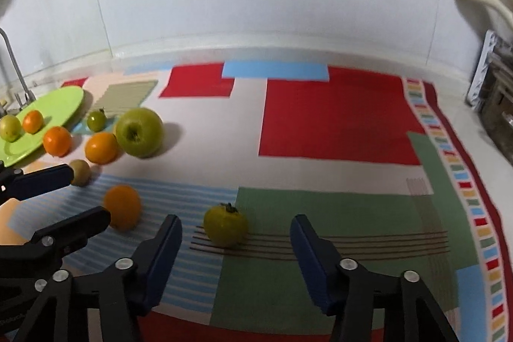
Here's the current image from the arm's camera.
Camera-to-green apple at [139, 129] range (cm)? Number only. 19.6
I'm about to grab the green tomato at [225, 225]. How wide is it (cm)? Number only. 2.9
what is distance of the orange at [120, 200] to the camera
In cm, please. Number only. 15.1
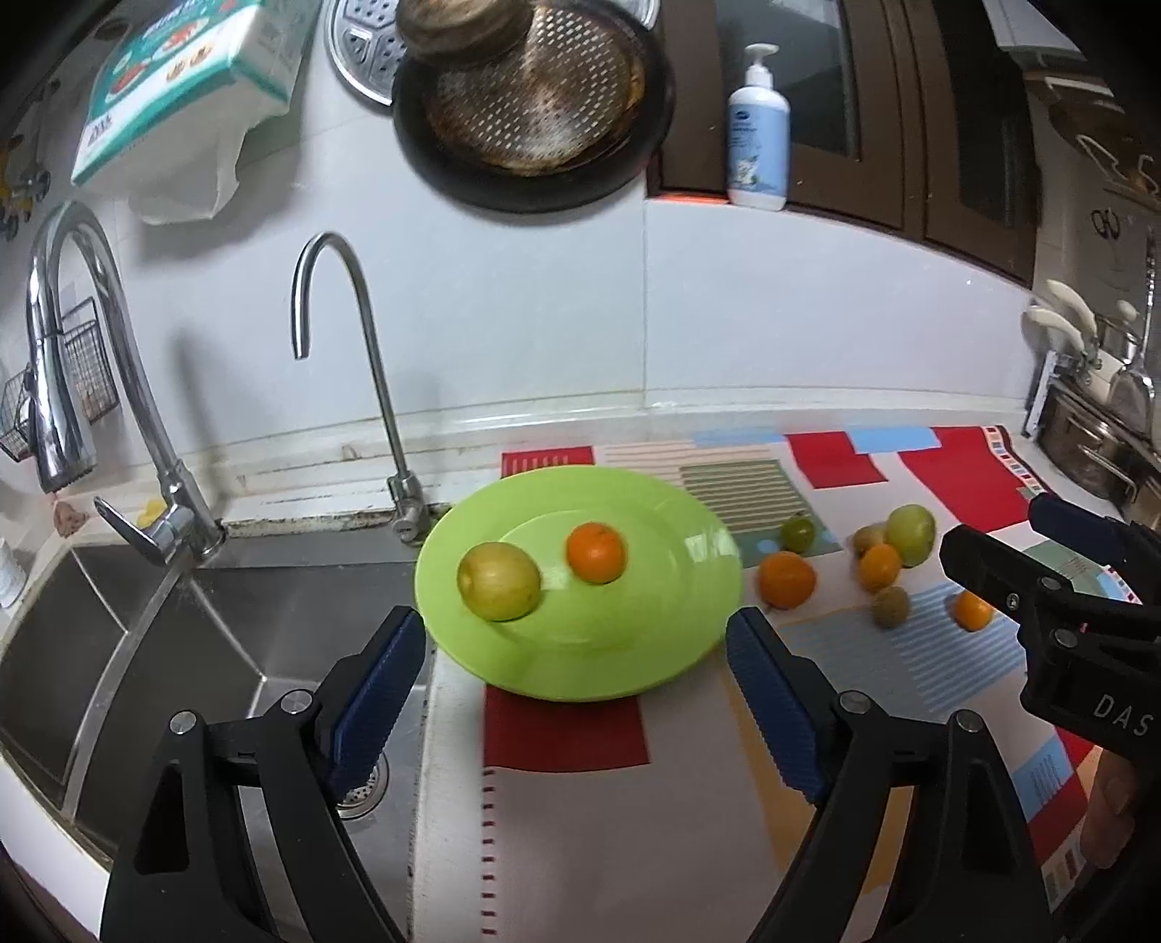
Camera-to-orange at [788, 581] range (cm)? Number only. 25.2
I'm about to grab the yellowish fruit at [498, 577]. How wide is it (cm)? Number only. 4.9
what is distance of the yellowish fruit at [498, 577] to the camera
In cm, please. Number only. 24.6
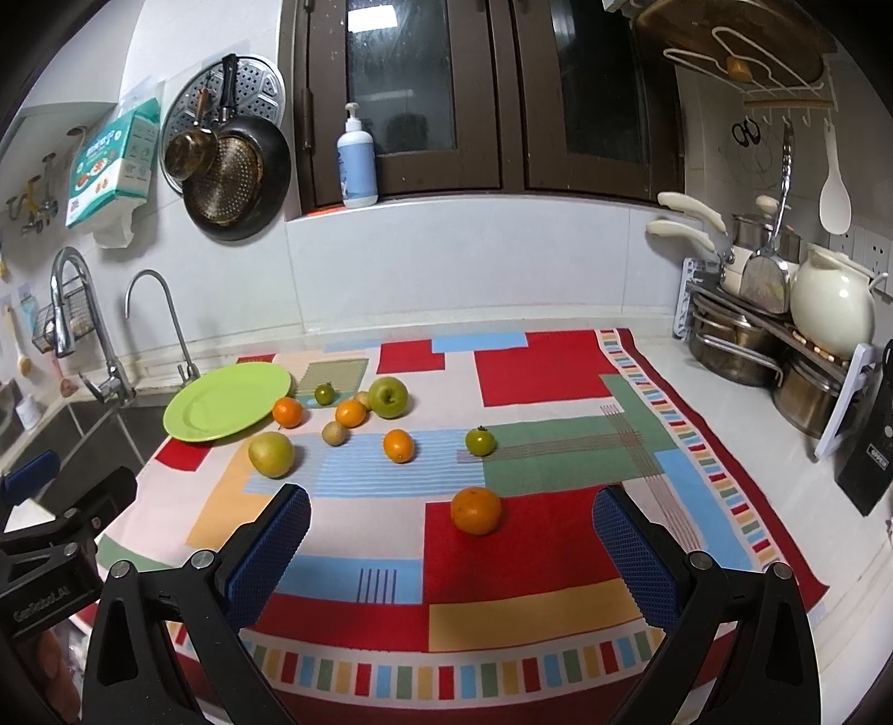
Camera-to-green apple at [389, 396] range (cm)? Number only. 39.3
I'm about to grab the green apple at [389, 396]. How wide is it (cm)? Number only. 4.6
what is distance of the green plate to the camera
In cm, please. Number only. 46.0
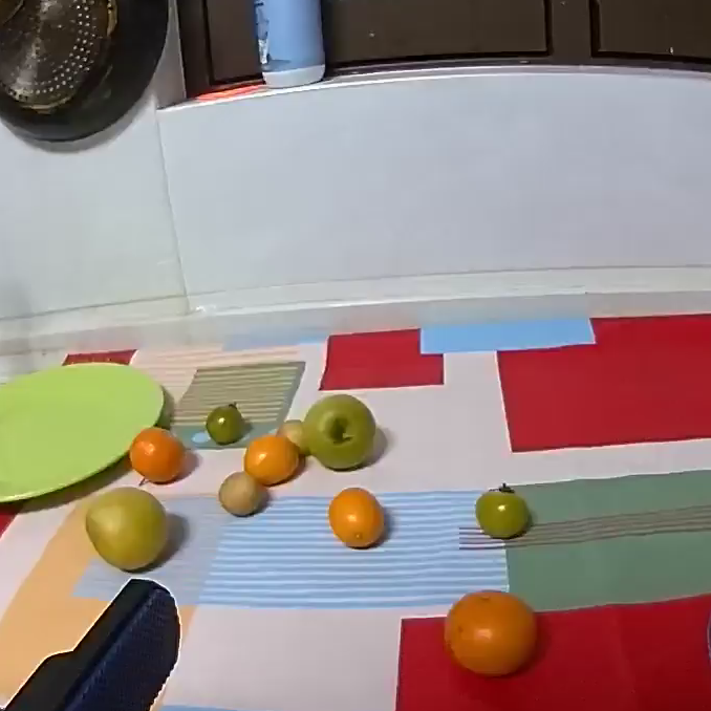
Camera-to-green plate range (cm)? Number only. 47.3
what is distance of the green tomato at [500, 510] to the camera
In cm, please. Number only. 35.2
